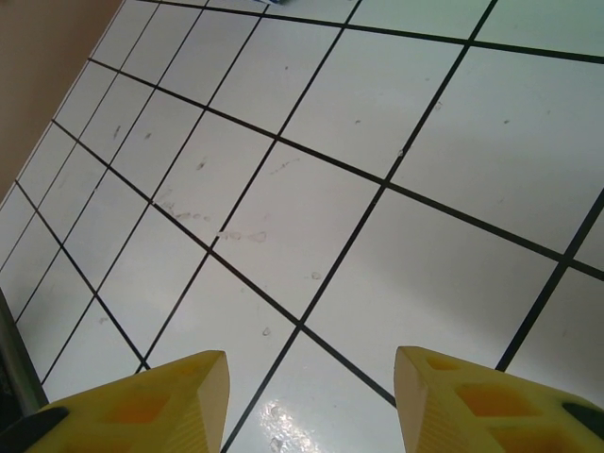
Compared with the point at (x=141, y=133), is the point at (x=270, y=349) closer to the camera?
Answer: Yes
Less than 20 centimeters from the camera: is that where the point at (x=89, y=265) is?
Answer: No
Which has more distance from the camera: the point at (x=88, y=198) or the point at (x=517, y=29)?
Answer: point at (x=88, y=198)
